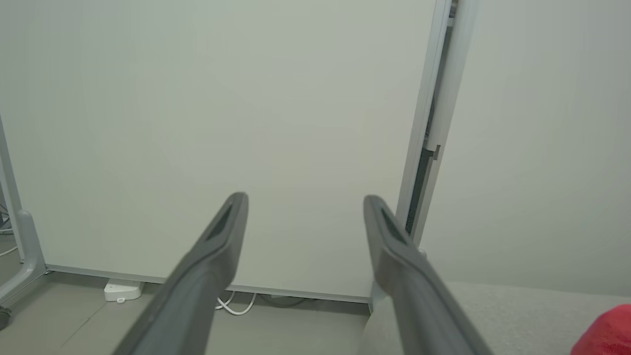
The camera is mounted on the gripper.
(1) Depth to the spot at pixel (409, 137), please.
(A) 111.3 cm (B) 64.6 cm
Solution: B
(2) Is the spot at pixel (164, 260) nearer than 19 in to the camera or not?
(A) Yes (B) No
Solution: B
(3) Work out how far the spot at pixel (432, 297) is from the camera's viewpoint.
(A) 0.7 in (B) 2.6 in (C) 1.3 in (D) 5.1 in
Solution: B
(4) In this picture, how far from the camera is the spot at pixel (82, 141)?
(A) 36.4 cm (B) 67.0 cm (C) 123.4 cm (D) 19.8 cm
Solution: B
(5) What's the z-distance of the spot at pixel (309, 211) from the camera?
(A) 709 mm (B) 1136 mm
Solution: A
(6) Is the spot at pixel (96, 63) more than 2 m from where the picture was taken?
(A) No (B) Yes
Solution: A
